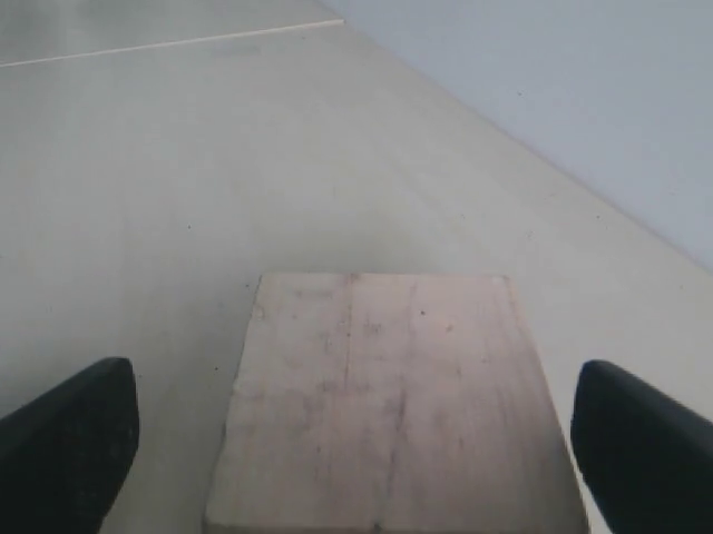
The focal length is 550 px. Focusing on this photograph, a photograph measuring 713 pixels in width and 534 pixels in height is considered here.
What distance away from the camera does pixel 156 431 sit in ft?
0.701

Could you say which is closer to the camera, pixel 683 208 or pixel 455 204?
pixel 683 208

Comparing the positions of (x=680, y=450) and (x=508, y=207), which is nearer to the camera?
(x=680, y=450)

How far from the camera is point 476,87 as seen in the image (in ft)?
1.418

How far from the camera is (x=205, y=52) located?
566mm

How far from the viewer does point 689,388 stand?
0.221m

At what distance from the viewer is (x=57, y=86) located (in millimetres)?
505

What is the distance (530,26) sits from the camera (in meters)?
0.358

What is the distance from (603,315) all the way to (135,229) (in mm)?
255

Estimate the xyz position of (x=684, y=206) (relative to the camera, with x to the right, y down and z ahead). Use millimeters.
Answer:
(171, -22, 287)

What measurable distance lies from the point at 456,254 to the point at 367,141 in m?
0.143

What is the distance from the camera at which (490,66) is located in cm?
40.9

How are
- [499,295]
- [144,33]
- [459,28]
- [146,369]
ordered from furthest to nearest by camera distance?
[144,33] > [459,28] > [146,369] > [499,295]

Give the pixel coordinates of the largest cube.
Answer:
(390, 402)

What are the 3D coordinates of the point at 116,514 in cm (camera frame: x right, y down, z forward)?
(-8.1, 9.1, 18.9)

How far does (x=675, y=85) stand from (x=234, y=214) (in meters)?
0.246

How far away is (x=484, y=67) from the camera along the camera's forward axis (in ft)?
1.366

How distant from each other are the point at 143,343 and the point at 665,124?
0.917 feet
